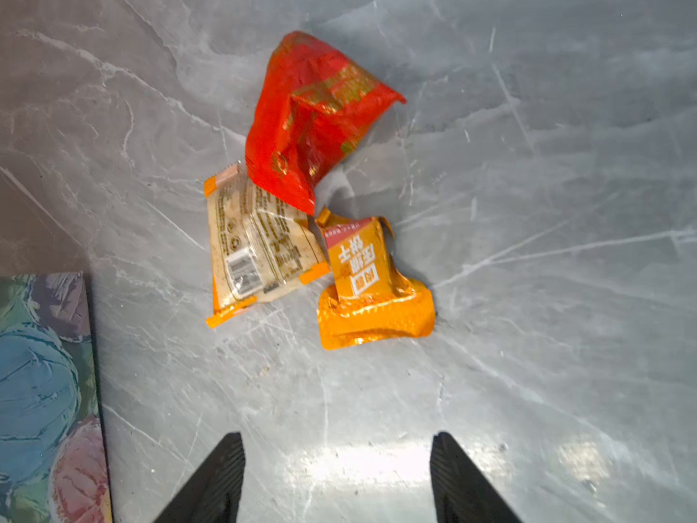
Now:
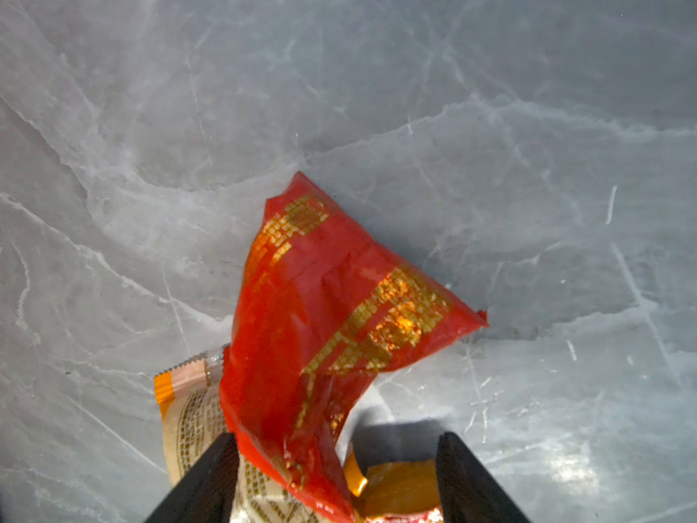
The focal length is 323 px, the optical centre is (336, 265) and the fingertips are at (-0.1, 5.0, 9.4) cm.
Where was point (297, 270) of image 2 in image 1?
[295, 57]
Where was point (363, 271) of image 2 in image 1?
[331, 64]
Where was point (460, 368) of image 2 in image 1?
[397, 155]
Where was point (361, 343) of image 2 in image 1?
[326, 94]
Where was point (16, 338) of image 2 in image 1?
[119, 165]
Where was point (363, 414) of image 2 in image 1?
[335, 193]
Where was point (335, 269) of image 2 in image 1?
[315, 59]
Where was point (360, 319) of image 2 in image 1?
[327, 85]
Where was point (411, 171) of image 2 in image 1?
[374, 30]
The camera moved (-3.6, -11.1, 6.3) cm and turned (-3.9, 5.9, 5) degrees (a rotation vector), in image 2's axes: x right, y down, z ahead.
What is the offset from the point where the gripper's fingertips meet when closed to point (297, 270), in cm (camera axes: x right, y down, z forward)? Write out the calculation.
In image 1: (295, 57)
Lens distortion: small, but non-square pixels can throw off triangulation
Estimated depth: about 9.6 cm
Right of the camera = (x - centre x) * depth / focal length = (297 - 336) * 9.6 / 323 = -1.2 cm
Down from the camera = (y - centre y) * depth / focal length = (270 - 265) * 9.6 / 323 = 0.1 cm
From the fingertips = (right, down, depth) - fingertips = (-1.2, 0.1, 9.6) - (-0.1, 5.0, 9.4) = (-1.1, -4.9, 0.2) cm
Between the fingers? no
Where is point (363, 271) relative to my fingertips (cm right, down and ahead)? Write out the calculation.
In image 1: (331, 64)
Lens distortion: small, but non-square pixels can throw off triangulation
Estimated depth: about 9.8 cm
Right of the camera = (x - centre x) * depth / focal length = (363 - 336) * 9.8 / 323 = 0.8 cm
Down from the camera = (y - centre y) * depth / focal length = (271 - 265) * 9.8 / 323 = 0.2 cm
From the fingertips = (right, down, depth) - fingertips = (0.8, 0.2, 9.8) - (-0.1, 5.0, 9.4) = (0.9, -4.8, 0.4) cm
Between the fingers? no
